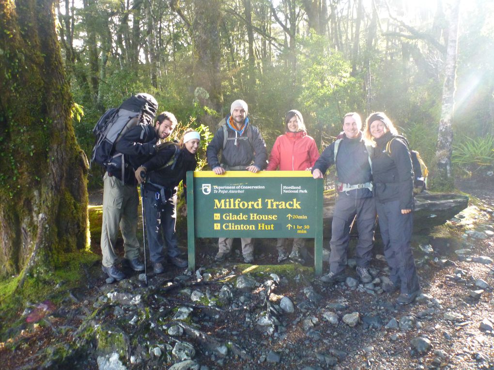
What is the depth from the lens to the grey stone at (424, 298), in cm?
437.5
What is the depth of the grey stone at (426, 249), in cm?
584.4
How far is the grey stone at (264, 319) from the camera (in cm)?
393.9
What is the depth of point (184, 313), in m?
4.02
